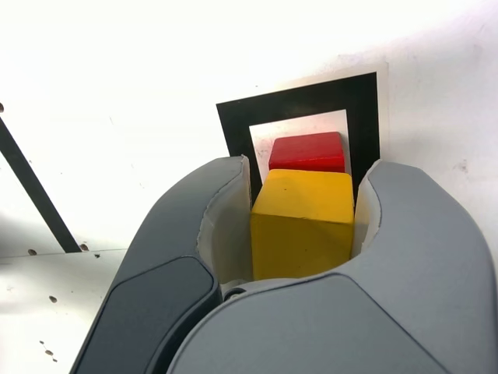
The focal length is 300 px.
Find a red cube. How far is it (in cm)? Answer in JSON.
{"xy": [307, 150], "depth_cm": 17.1}
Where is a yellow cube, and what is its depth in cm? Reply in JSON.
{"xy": [299, 226], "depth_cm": 12.1}
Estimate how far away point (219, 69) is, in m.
0.186
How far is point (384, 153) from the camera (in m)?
0.192
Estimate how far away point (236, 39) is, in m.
0.176
